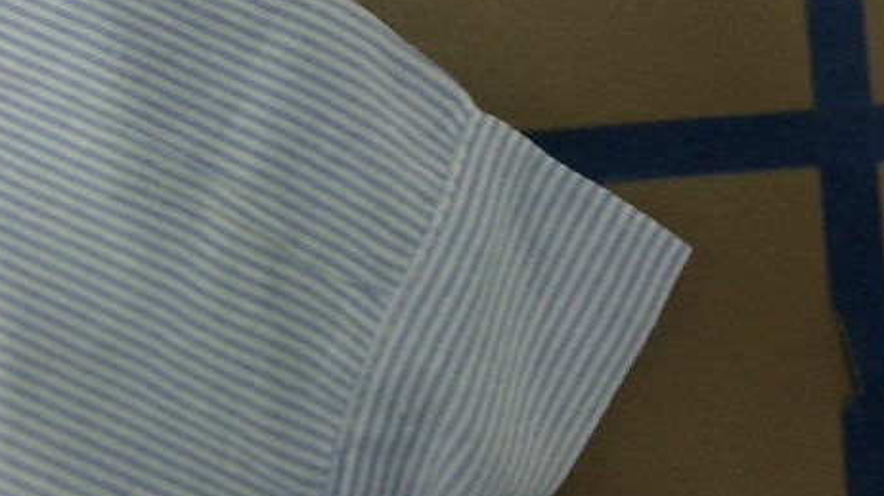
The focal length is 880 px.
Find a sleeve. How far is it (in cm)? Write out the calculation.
Pixel: (523, 316)
Opposite edges: (380, 334), (587, 438)
Size in pixels = sqrt((587 - 380)^2 + (438 - 334)^2) = 232 px
Actual size: about 4.0 cm
Distance = focal length * actual size / size in pixels = 880 * 4.0 / 232 = 15.2 cm
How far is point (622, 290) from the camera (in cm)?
15.3
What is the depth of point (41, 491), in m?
0.15
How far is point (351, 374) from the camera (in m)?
0.15
